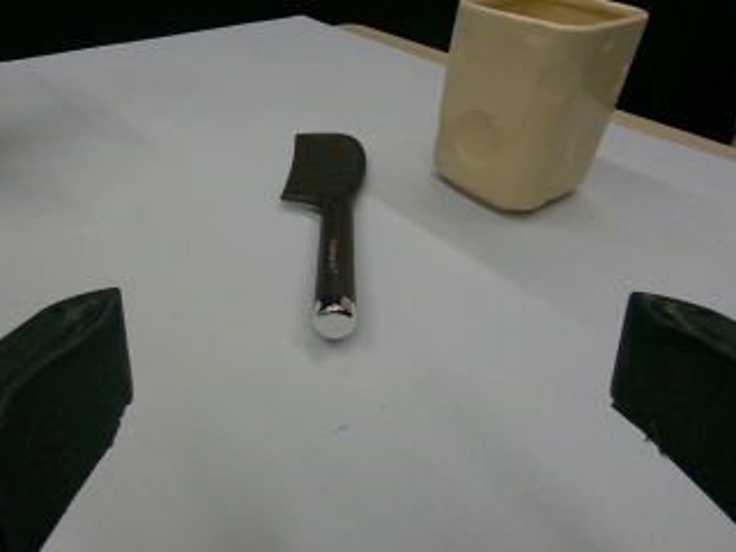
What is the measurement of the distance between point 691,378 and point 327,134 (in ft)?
1.119

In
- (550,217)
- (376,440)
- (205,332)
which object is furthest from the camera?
(550,217)

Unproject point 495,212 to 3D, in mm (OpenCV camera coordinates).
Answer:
(79, -39, 318)

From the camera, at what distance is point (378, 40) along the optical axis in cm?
61.3

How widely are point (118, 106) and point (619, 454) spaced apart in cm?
43.2

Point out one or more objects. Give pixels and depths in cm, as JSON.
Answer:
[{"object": "comb", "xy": [330, 217], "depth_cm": 27.5}]

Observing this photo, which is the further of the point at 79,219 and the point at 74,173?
the point at 74,173

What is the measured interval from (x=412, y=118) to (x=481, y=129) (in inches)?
5.58

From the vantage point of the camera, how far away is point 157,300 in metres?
0.236

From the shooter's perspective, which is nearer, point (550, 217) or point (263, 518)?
point (263, 518)

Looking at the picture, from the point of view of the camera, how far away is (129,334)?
218 millimetres

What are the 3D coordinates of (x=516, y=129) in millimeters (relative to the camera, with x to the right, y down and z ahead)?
(81, -80, 281)

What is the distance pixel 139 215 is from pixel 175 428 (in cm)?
15.7

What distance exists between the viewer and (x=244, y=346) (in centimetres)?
21.9

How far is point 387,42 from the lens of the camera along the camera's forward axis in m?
0.604

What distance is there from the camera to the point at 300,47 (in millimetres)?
564

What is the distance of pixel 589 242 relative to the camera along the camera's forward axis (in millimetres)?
300

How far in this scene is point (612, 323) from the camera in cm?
24.9
